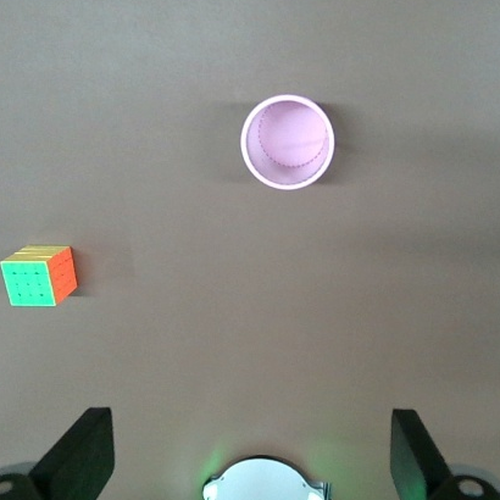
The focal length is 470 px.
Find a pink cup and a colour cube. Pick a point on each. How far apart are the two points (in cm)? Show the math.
Pink cup: pixel (287, 139), depth ≈ 54.5 cm
Colour cube: pixel (38, 273), depth ≈ 56.8 cm
Offset in the image plane ≈ 33.8 cm
Depth offset = 56.8 - 54.5 = 2.3 cm
Straight-line distance = sqrt(offset in the image plane^2 + depth offset^2) = sqrt(33.8^2 + 2.3^2) = 33.9 cm
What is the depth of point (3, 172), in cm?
58.7
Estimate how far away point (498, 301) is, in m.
0.602
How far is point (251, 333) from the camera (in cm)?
64.3
